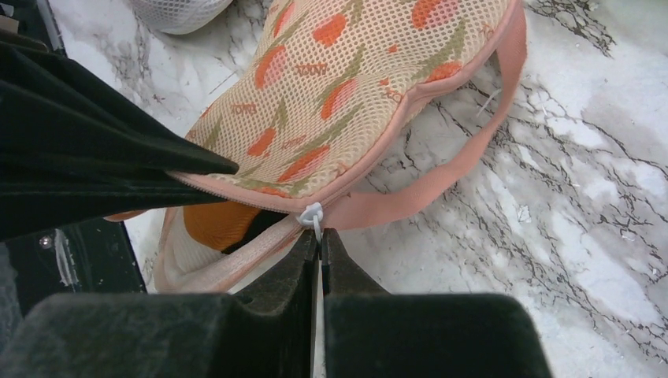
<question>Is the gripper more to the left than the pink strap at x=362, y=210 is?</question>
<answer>Yes.</answer>
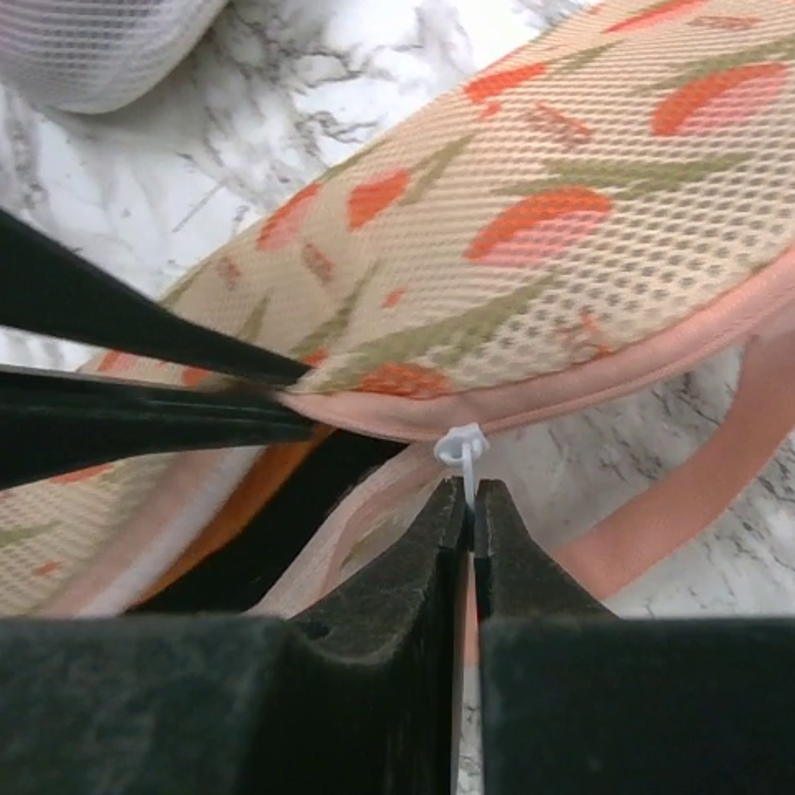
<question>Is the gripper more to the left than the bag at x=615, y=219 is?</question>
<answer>Yes.</answer>
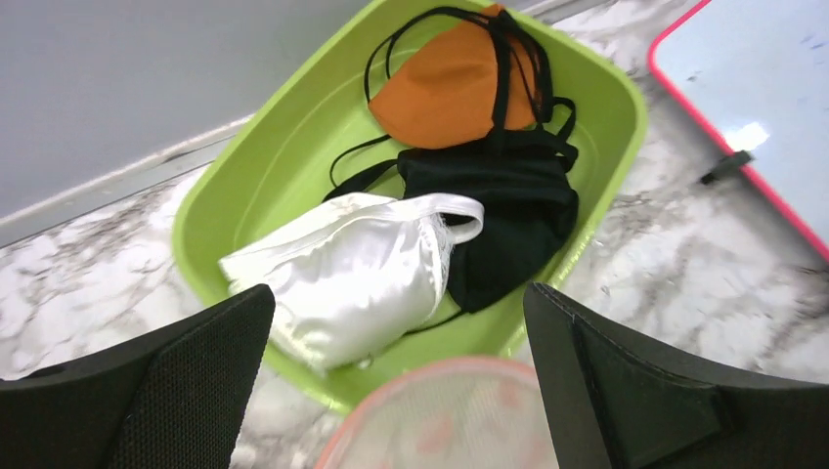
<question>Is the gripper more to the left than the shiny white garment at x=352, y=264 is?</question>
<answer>No.</answer>
